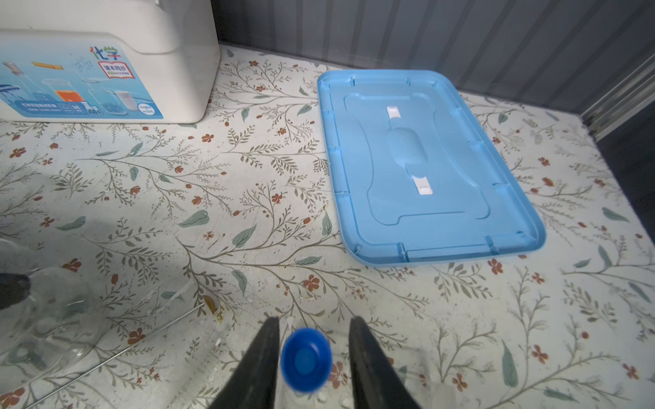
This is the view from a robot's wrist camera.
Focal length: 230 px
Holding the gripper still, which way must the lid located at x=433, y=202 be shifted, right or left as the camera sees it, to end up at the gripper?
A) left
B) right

A)

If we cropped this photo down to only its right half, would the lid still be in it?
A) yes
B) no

A)

